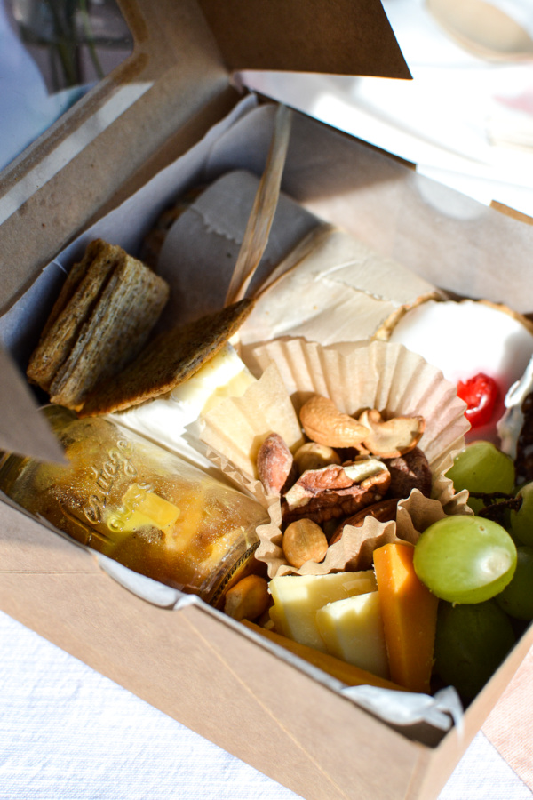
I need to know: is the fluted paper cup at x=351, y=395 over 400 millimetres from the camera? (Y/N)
N.
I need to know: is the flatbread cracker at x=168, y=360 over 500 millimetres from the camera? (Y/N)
N.
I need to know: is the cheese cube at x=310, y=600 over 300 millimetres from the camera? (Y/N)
N.
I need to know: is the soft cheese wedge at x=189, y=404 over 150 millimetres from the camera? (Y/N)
Y.
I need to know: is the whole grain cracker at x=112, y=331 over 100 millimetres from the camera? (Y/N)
Y.
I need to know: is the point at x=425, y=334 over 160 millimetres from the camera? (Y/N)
Y.
